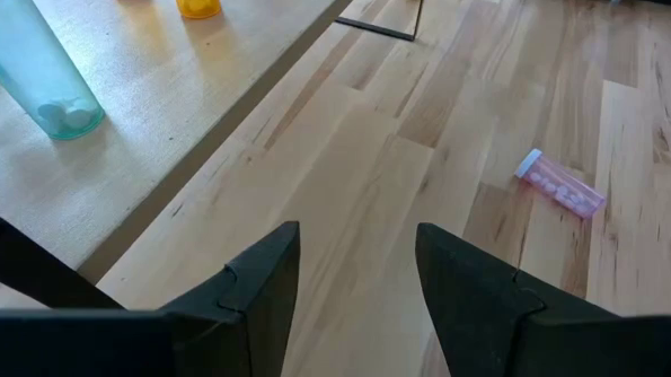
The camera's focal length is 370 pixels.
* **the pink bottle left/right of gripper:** right
